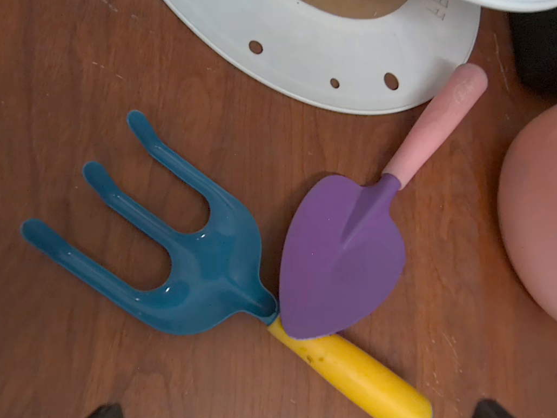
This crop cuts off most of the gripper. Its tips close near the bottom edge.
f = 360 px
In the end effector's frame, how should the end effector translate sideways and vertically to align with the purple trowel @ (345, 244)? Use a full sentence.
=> In the gripper's own frame, pointing the fingers straight at the purple trowel @ (345, 244) calls for a shift of 2.6 cm right and 2.2 cm down.
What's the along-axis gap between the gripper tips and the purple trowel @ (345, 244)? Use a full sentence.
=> Only counting the approach direction, the purple trowel @ (345, 244) is forward of the fingertip plane by 11.3 cm.
